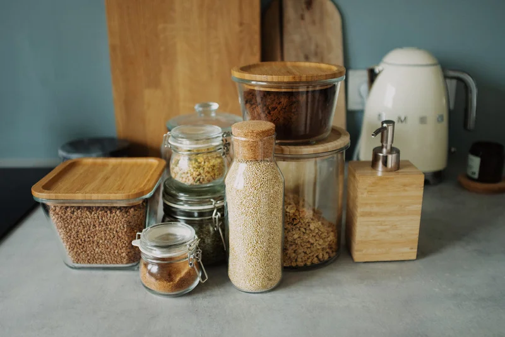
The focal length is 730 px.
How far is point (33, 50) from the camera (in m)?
1.320
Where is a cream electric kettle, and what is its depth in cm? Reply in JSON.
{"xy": [415, 109], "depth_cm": 119.7}
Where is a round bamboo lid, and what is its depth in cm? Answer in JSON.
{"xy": [288, 72], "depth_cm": 98.3}
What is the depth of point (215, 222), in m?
0.979
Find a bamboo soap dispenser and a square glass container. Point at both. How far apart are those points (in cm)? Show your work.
Bamboo soap dispenser: pixel (383, 203), depth ~ 97.9 cm
Square glass container: pixel (101, 207), depth ~ 94.2 cm
Offset across the image ~ 37.1 cm
Depth offset = 97.9 - 94.2 = 3.7 cm
Distance = sqrt(offset across the image**2 + depth offset**2) = sqrt(37.1**2 + 3.7**2) = 37.3 cm
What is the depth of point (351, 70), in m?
1.337
